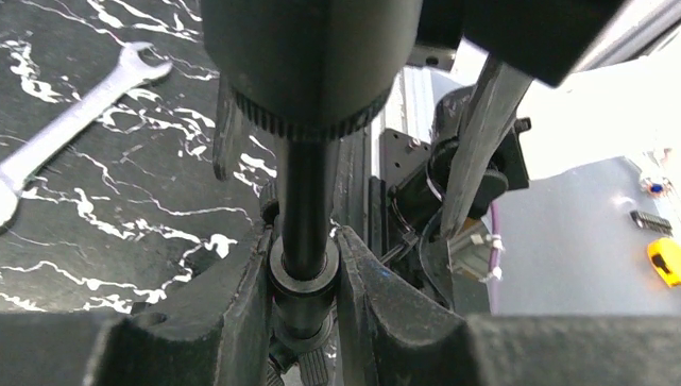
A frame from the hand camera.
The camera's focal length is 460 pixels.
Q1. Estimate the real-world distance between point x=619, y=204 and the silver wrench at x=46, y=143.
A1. 71.5 cm.

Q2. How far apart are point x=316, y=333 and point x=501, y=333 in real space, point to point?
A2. 10.8 cm.

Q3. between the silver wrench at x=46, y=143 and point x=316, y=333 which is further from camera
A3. The silver wrench at x=46, y=143.

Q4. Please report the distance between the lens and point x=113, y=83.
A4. 36.3 cm.

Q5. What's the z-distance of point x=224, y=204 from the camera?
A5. 36.3 cm.

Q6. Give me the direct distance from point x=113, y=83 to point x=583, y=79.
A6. 36.0 cm.

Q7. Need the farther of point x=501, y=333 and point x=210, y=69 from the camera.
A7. Point x=210, y=69.

